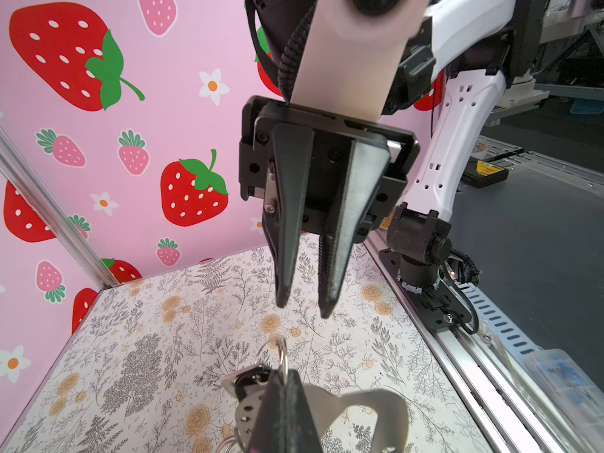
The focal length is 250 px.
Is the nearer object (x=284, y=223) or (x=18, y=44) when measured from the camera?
(x=284, y=223)

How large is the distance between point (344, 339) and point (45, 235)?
732 mm

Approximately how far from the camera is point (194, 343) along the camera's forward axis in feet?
1.553

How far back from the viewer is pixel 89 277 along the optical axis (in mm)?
672

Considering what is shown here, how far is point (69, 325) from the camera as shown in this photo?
574 millimetres

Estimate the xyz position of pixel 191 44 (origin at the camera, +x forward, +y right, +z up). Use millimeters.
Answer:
(503, -220, 336)

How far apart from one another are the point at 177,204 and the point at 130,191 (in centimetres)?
11.3

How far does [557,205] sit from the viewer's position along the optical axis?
596mm

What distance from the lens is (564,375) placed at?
12.87 inches

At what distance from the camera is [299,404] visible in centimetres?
7.3

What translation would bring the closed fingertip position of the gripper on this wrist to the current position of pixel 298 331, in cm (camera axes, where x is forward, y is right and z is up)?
(36.4, -0.2, -12.5)

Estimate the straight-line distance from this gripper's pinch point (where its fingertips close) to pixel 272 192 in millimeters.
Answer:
96

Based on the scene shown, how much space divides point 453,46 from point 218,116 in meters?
0.452

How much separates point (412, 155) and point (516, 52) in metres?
0.336

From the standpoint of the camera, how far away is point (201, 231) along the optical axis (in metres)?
0.698

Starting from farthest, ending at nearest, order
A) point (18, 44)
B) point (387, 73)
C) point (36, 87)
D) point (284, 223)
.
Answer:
point (36, 87) > point (18, 44) > point (387, 73) > point (284, 223)

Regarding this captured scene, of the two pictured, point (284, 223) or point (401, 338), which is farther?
point (401, 338)

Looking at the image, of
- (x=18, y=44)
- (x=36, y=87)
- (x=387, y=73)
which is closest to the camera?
(x=387, y=73)

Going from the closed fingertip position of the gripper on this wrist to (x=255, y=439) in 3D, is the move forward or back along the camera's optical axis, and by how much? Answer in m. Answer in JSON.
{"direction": "back", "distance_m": 0.030}

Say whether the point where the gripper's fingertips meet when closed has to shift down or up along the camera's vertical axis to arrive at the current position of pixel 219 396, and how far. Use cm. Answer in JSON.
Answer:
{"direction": "down", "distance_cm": 19.9}

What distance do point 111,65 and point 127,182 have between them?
233mm

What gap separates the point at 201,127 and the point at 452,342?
24.54 inches

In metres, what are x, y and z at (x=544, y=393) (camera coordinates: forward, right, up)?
(0.325, 0.299, -0.192)

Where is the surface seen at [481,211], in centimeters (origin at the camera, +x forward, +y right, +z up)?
(63.2, 42.3, 3.2)

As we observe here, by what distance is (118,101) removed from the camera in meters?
0.523

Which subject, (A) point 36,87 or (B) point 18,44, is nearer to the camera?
(B) point 18,44

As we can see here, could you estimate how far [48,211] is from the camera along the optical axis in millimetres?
579
